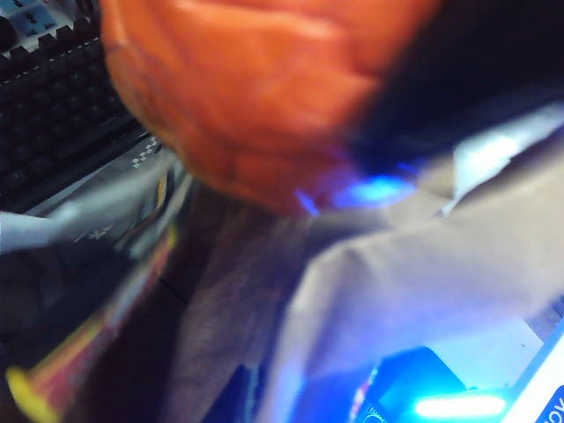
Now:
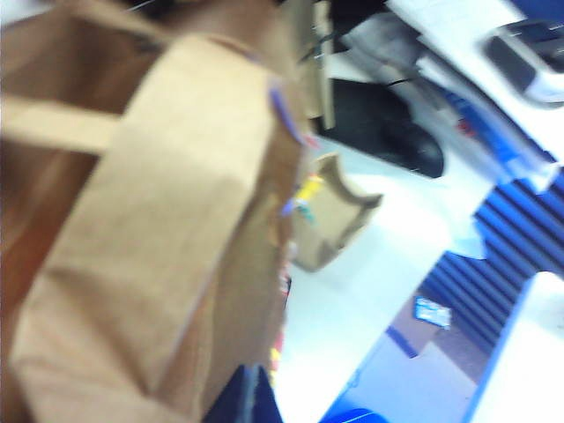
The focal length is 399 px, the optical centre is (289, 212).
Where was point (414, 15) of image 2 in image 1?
out of view
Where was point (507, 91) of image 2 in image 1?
out of view
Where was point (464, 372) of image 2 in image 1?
[522, 320]
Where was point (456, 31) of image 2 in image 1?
out of view
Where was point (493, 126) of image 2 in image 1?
out of view
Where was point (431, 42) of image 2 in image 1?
out of view
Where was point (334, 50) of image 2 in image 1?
out of view
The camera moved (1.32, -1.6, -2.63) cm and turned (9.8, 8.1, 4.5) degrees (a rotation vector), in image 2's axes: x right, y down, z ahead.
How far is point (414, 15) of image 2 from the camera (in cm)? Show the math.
In image 1: out of view, so can't triangulate
Depth by eye ≈ 64.7 cm
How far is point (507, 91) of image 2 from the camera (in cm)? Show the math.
In image 1: out of view, so can't triangulate
Depth by eye ≈ 61.3 cm
